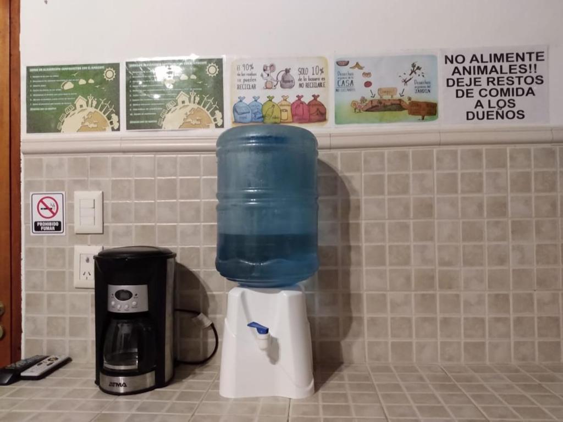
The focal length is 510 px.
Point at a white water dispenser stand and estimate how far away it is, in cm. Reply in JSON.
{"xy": [266, 344], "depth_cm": 114.4}
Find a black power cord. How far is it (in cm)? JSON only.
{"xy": [205, 325], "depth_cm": 135.6}
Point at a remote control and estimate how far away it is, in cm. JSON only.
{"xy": [45, 367], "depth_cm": 131.0}
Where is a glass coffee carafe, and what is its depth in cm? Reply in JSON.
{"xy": [130, 345], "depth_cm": 122.4}
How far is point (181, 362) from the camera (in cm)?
137.9
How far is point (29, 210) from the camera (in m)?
1.415
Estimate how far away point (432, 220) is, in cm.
136.6
